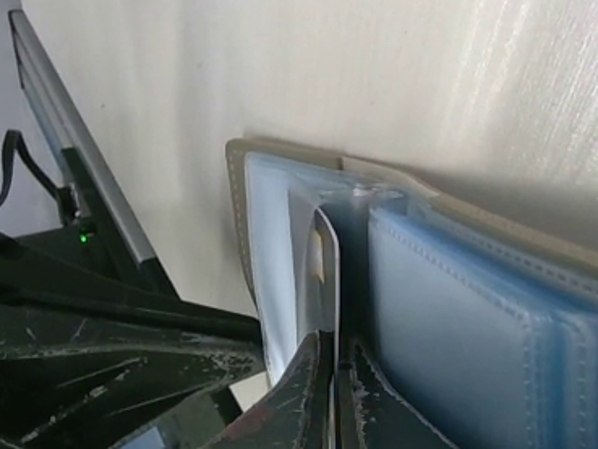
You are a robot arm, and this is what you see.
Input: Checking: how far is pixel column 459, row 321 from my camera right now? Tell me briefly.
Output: Close to 97mm.
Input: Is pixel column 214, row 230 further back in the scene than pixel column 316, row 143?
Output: Yes
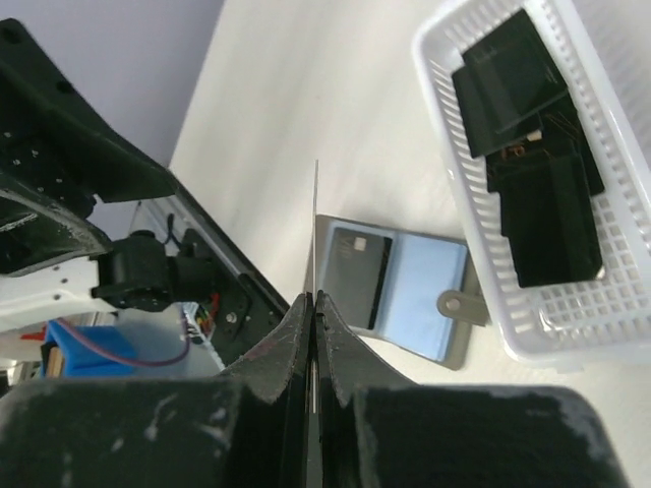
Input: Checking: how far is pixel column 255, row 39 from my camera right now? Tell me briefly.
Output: Close to 549mm.
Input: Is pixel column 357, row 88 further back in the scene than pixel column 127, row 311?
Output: No
